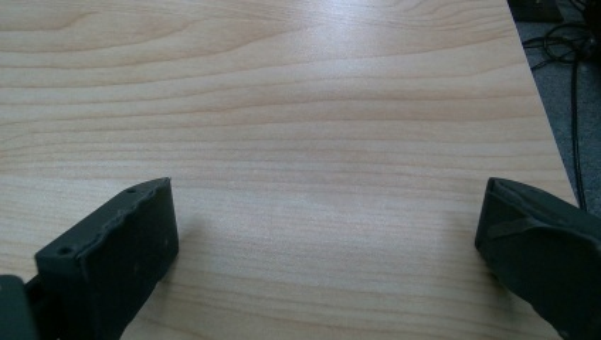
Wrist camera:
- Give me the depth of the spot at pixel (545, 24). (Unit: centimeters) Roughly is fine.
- 120 cm
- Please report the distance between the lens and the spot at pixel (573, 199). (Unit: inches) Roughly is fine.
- 4 in
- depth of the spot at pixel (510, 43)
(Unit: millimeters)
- 136 mm
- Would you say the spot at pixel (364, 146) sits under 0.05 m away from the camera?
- no
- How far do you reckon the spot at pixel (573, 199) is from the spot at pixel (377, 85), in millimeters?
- 77 mm
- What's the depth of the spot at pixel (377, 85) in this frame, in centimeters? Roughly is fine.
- 13 cm
